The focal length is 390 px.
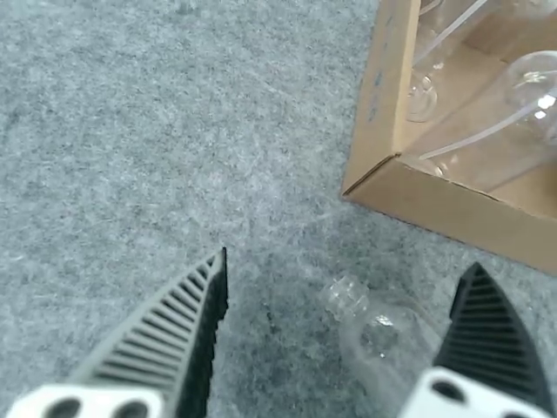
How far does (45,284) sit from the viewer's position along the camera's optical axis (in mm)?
155

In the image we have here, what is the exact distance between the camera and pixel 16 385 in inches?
5.62

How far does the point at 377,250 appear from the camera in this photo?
0.187m

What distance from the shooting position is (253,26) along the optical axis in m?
0.213

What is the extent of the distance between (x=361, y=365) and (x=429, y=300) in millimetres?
45

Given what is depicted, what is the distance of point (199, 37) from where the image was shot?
0.670 feet

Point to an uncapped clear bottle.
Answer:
(375,335)

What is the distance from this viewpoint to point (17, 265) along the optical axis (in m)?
0.155

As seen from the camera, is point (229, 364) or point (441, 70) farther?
point (441, 70)

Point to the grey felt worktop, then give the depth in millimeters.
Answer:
(130, 131), 182 millimeters

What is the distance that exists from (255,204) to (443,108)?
0.402 ft

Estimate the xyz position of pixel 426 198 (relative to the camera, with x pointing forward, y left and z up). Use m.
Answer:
(0.168, -0.063, 0.006)

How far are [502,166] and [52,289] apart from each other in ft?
0.640

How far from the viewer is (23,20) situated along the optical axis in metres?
0.188

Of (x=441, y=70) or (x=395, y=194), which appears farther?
(x=441, y=70)

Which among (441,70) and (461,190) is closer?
(461,190)

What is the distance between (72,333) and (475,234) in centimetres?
18.1

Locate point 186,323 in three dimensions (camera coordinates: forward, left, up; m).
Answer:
(0.098, 0.023, -0.028)

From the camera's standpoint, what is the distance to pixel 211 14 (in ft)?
0.690
